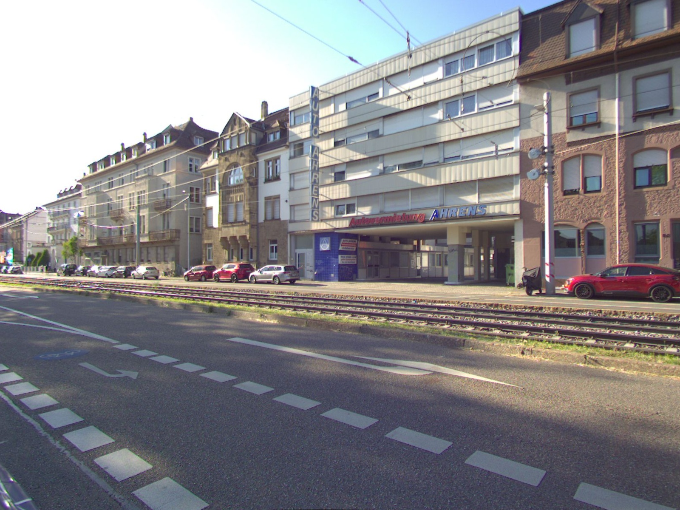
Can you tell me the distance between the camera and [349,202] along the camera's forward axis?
3333cm

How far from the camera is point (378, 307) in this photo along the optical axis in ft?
51.5

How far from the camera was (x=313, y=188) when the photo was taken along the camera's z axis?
1347 inches

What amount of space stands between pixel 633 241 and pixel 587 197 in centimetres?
297

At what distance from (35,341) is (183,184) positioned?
47.1 m

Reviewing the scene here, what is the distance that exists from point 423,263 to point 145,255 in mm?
36196

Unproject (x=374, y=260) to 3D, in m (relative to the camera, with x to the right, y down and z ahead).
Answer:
(3.12, 0.48, 38.54)

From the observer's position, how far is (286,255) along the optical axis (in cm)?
3778

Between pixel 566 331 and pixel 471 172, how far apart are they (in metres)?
19.0

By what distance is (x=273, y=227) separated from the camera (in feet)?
128

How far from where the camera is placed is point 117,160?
209 feet

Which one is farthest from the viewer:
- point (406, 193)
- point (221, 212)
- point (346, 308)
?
point (221, 212)

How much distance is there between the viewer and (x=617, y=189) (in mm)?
21969

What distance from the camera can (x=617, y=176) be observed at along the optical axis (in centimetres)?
2198

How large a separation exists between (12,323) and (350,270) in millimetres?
26948

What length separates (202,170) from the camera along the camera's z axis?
46279 millimetres

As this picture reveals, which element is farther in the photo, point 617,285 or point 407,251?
point 407,251

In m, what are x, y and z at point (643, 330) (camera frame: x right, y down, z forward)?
(6.78, 1.63, 9.76)

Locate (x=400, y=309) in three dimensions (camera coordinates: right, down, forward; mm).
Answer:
(1929, 1704, 13802)

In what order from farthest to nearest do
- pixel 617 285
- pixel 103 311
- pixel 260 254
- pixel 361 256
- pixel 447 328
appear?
pixel 260 254, pixel 361 256, pixel 617 285, pixel 103 311, pixel 447 328

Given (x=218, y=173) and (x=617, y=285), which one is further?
(x=218, y=173)

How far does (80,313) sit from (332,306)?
810 centimetres

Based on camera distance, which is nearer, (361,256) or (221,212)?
(361,256)
